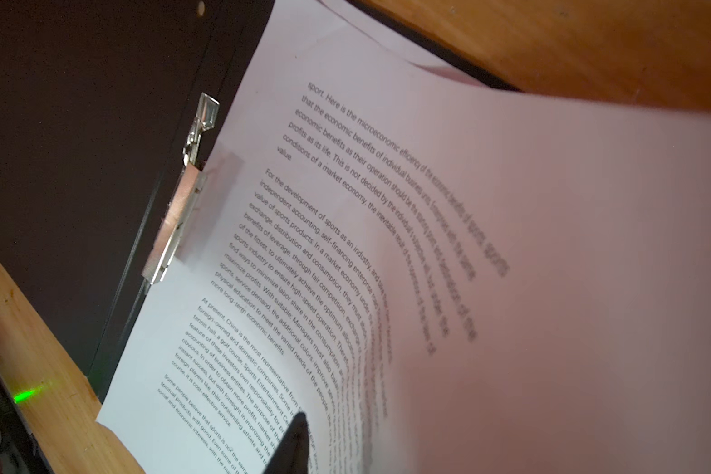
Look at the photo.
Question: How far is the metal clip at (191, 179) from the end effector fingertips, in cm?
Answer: 13.7 cm

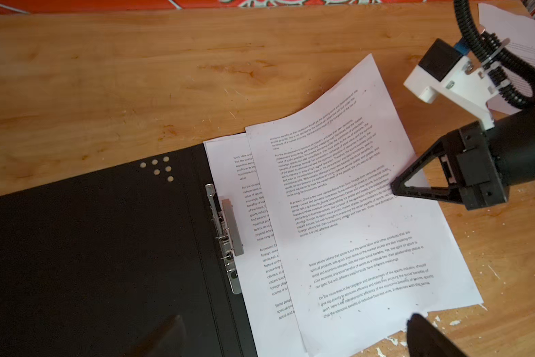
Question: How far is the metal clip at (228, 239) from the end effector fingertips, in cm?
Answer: 20.7 cm

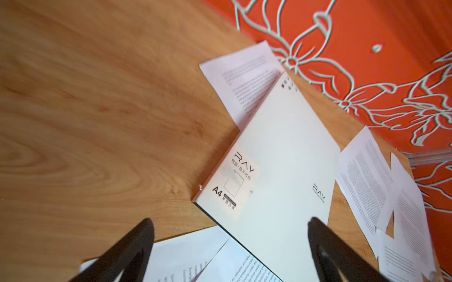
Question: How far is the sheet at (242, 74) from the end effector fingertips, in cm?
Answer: 27.5 cm

